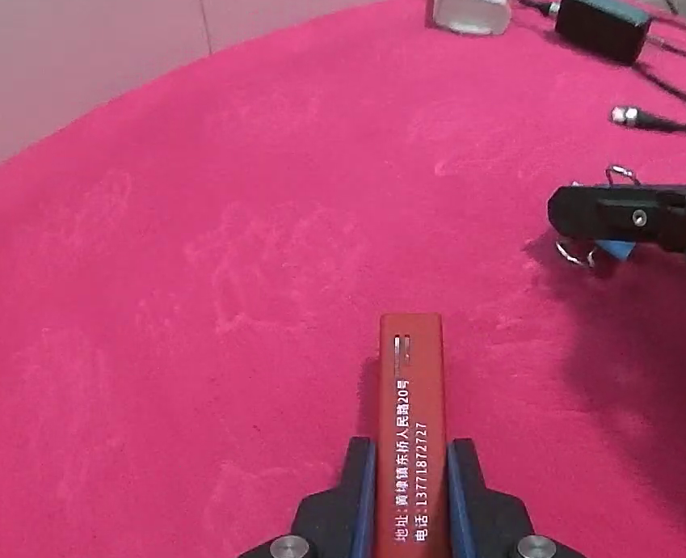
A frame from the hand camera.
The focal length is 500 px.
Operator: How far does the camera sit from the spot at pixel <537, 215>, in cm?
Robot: Roughly 19.4 cm from the viewpoint.
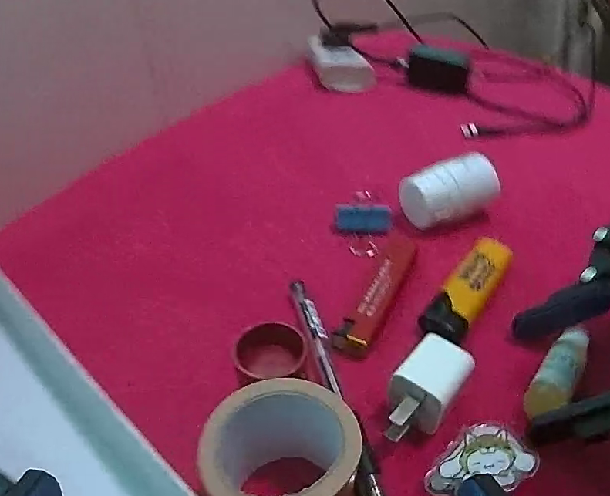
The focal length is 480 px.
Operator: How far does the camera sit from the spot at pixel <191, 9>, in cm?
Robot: Roughly 41.2 cm from the viewpoint.
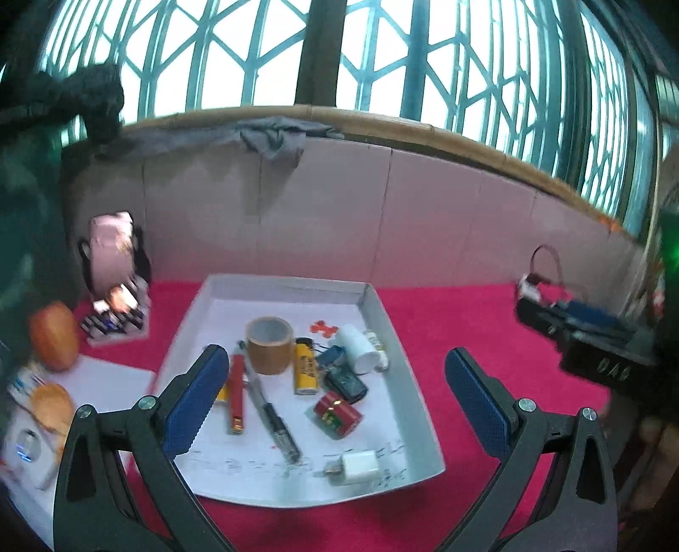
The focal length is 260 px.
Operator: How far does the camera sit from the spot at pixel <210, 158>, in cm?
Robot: Roughly 31.9 cm from the viewpoint.
